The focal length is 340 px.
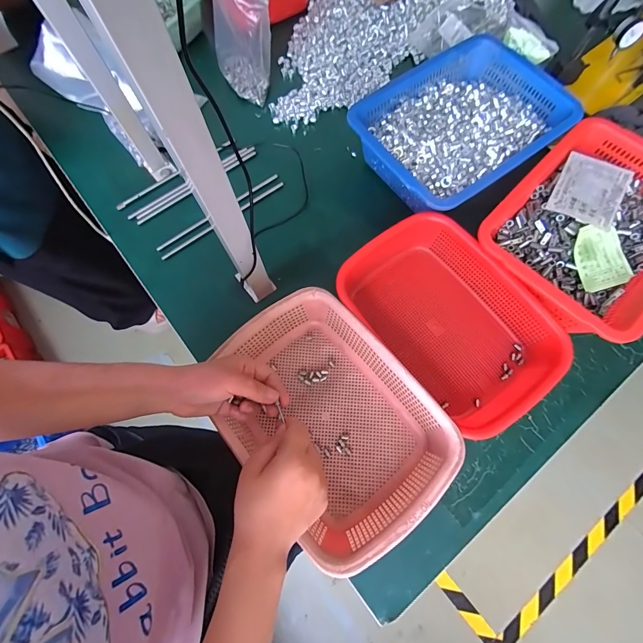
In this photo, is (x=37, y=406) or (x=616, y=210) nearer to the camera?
(x=37, y=406)

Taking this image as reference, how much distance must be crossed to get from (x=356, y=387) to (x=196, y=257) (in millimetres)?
336

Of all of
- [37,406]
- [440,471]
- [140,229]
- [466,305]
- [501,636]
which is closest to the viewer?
[37,406]

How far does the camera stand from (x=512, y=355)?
19.46 inches

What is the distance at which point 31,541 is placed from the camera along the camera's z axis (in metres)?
0.19

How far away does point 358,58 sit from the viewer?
2.226 ft

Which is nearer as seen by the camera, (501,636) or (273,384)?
(273,384)

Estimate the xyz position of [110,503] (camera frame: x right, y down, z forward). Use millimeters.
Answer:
(-167, 145, 270)

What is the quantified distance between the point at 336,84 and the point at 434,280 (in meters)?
0.45

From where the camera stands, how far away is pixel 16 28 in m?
0.76

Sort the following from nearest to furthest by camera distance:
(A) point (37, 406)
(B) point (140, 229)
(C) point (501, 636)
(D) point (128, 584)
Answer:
(D) point (128, 584) < (A) point (37, 406) < (B) point (140, 229) < (C) point (501, 636)

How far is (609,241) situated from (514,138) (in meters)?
0.21

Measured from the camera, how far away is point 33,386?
284 millimetres

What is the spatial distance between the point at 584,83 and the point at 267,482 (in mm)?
1161

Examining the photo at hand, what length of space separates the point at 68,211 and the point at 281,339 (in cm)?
61.0

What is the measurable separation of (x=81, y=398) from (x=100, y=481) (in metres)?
0.07

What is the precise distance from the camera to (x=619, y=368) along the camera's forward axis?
1.631ft

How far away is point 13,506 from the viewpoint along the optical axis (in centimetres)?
19.5

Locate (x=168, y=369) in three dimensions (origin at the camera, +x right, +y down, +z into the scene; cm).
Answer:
(-14.6, 4.6, 32.2)

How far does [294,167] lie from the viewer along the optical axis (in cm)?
60.3

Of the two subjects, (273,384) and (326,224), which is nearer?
(273,384)

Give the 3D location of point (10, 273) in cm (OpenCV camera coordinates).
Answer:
(-69.9, -10.8, 75.6)

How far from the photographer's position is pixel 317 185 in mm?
607
